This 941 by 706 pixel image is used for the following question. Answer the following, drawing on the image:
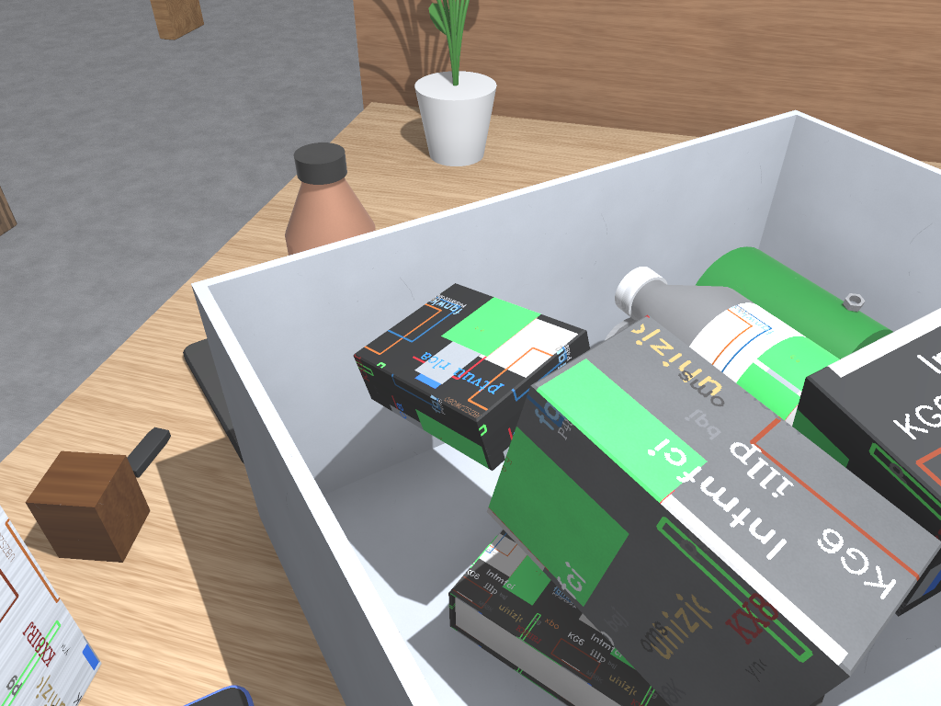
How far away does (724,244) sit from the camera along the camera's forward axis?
1.724ft

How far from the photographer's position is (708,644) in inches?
8.69

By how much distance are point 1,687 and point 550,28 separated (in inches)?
31.16

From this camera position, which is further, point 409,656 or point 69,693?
point 69,693

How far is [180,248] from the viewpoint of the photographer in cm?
185.0

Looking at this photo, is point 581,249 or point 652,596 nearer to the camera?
point 652,596

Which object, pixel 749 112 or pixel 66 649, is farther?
pixel 749 112

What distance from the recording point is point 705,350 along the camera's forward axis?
37.4cm

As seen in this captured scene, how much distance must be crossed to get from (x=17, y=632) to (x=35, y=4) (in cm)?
421.9

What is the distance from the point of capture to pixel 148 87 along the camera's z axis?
2715 millimetres

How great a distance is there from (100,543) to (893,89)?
847 mm

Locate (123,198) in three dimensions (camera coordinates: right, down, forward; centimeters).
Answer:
(-96.8, -43.2, 205.7)

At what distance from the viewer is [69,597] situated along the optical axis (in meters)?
0.404

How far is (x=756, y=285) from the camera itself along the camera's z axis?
1.542 ft

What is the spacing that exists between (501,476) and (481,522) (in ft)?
0.579

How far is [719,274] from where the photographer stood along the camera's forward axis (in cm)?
48.6

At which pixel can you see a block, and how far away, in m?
[89, 506], 0.390 m

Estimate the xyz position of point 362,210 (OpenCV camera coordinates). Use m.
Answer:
(-0.067, -0.089, 0.460)
